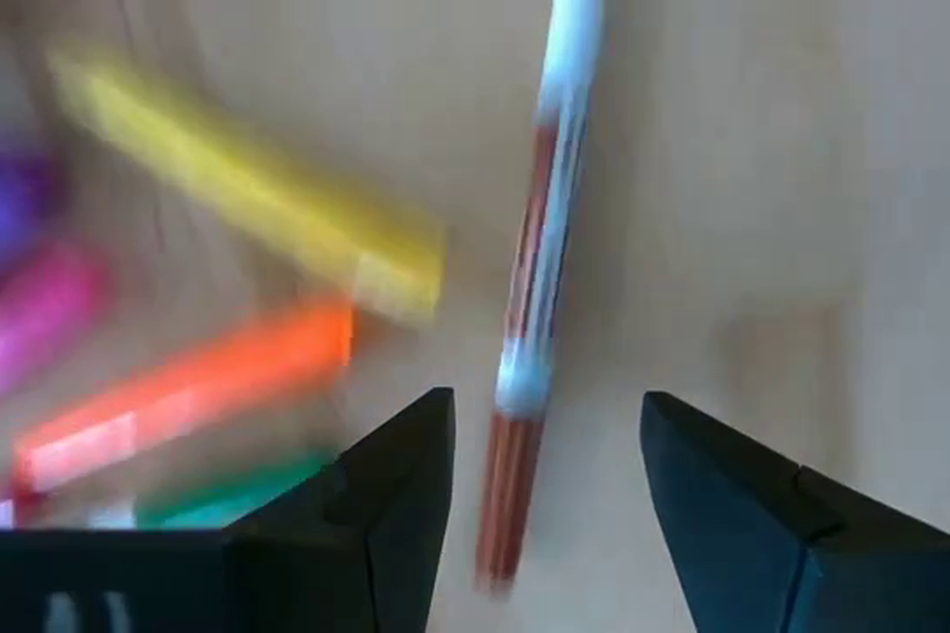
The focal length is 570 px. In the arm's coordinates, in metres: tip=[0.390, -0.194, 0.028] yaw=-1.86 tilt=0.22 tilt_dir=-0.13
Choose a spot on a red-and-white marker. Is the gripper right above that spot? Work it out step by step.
Red-and-white marker: at (530, 354)
Where the gripper would land: (556, 400)
Gap right in the image ≈ -0.005 m
Gap up in the image ≈ 0.011 m
Image right, in the arm's axes = (cos(yaw), sin(yaw)) = (cos(-1.86), sin(-1.86)) = (-0.285, -0.958)
Image up, in the arm's axes = (-sin(yaw), cos(yaw)) = (0.958, -0.285)
Move = gap right × image right + gap up × image up = -0.005 × (-0.285, -0.958) + 0.011 × (0.958, -0.285) = (0.012, 0.002) m
Target = tip + move = (0.390, -0.194) + (0.012, 0.002) = (0.402, -0.192) m
Length of the move = √(0.012² + 0.002²) = 0.012 m
Lined up (within 0.02 m)? 0.012 < 0.02, so yes
